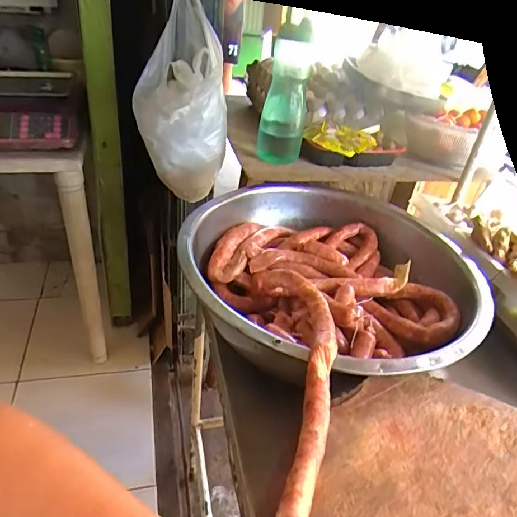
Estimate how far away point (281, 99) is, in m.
0.85
